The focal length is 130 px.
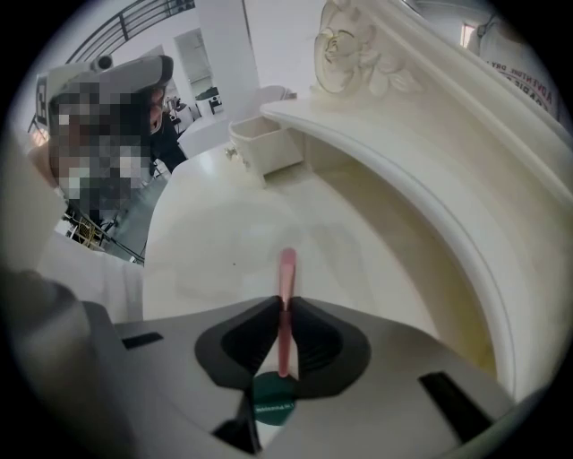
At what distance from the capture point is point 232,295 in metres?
0.123

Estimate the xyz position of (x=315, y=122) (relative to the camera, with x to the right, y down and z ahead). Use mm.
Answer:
(29, -106, 111)

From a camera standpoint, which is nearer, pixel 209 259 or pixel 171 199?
pixel 209 259

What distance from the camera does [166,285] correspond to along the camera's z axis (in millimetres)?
133

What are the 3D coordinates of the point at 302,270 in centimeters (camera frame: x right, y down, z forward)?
(1.5, 4.0, 13.0)

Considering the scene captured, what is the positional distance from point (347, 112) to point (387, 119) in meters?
0.056

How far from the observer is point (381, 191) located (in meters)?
0.176

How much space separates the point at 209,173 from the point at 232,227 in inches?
7.28

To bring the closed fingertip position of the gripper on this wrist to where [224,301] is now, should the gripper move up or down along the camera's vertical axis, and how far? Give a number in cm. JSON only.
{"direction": "down", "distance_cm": 1.9}

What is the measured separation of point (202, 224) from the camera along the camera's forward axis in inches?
7.10

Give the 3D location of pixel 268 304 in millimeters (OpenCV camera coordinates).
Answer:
(-14, 55, 92)

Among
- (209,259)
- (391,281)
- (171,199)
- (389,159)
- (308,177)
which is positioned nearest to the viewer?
(389,159)

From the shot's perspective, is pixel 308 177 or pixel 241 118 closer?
pixel 308 177

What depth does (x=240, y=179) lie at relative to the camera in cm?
22.9

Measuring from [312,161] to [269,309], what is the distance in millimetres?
211

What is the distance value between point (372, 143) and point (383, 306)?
0.138 metres

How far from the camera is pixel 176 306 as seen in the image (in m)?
0.118

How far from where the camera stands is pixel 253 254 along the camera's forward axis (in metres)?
0.146

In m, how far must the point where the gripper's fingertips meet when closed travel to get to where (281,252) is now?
0.047

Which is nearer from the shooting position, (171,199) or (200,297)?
(200,297)

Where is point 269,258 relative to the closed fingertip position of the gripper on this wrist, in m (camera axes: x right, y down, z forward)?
(-0.011, -0.023, 0.034)

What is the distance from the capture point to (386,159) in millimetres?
69

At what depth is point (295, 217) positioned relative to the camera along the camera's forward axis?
16.7 centimetres

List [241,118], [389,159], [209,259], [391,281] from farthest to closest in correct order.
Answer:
1. [241,118]
2. [209,259]
3. [391,281]
4. [389,159]

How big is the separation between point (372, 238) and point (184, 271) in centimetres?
22.9

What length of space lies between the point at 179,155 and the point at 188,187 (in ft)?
4.798

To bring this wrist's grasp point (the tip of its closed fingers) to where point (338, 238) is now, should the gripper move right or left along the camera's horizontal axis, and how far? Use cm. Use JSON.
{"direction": "right", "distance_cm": 6.5}
